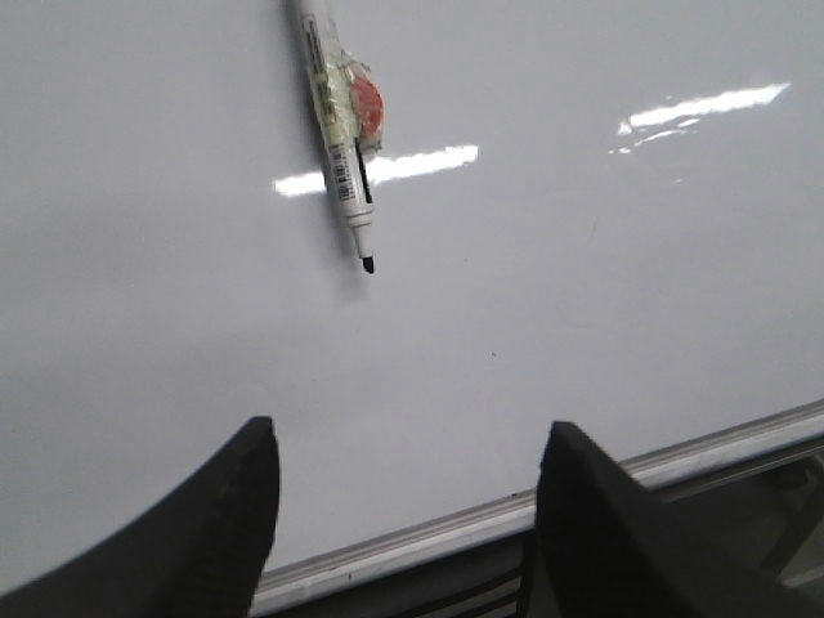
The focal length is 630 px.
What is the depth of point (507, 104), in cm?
30.6
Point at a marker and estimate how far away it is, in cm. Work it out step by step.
Location: (327, 61)
Edge pixels: (323, 138), (358, 132)
Apparent size = sqrt((358 - 323)^2 + (138 - 132)^2) = 36 px
Real size ≈ 1.5 cm
Depth = focal length * real size / apparent size = 630 * 1.5 / 36 = 26.2 cm
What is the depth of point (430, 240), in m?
0.30
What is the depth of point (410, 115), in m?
0.29
